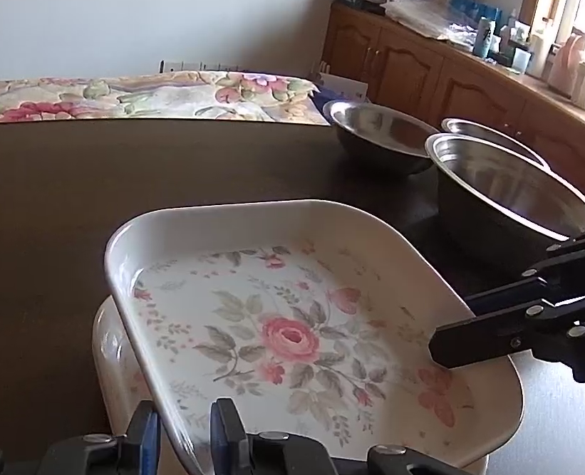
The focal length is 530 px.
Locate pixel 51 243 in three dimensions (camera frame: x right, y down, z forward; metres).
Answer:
(-0.144, 0.002, 0.297)

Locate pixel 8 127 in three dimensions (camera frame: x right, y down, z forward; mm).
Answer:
(-251, -106, 424)

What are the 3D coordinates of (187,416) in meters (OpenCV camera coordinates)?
(-0.034, 0.059, 0.164)

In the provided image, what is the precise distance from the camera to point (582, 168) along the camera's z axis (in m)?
1.387

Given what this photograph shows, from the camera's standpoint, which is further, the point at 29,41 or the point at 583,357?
the point at 29,41

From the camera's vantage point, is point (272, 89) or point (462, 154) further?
point (272, 89)

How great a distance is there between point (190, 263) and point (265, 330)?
45 mm

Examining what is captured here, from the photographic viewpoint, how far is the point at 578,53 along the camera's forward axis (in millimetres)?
1549

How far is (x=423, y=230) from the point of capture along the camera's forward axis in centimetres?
42.8

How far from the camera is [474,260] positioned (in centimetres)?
41.1

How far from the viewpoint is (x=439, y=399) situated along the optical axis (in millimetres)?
207

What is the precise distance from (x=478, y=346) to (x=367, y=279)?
0.067 metres

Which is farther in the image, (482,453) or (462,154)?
(462,154)

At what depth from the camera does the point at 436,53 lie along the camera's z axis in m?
1.865

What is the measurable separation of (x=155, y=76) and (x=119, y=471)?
1.470 m

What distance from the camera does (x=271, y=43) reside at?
7.739ft

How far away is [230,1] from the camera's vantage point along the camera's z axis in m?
2.159

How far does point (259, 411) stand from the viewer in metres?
0.176

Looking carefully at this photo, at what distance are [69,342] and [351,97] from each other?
217.4 centimetres

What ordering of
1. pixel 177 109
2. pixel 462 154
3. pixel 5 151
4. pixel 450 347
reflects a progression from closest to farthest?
pixel 450 347 < pixel 5 151 < pixel 462 154 < pixel 177 109

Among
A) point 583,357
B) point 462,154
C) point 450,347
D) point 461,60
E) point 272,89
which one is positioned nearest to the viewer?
point 583,357

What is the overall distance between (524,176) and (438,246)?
147mm

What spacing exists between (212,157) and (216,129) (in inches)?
2.57
